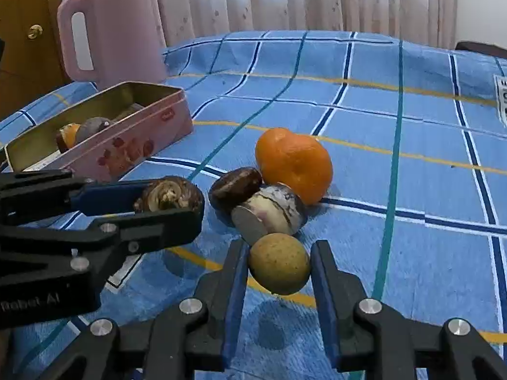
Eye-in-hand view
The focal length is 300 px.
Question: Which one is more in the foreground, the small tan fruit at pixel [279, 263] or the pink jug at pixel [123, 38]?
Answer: Depth-wise, of the small tan fruit at pixel [279, 263] and the pink jug at pixel [123, 38], the nearer is the small tan fruit.

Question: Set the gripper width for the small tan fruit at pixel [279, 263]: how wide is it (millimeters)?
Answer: A gripper closing on the small tan fruit at pixel [279, 263] needs an opening of about 26 mm.

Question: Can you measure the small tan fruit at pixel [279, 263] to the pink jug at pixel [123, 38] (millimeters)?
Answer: Straight-line distance, the small tan fruit at pixel [279, 263] to the pink jug at pixel [123, 38]: 488 mm.

